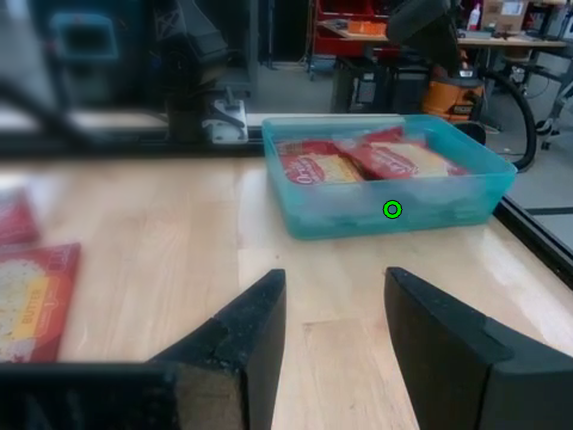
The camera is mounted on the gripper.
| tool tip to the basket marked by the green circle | 0.294 m |
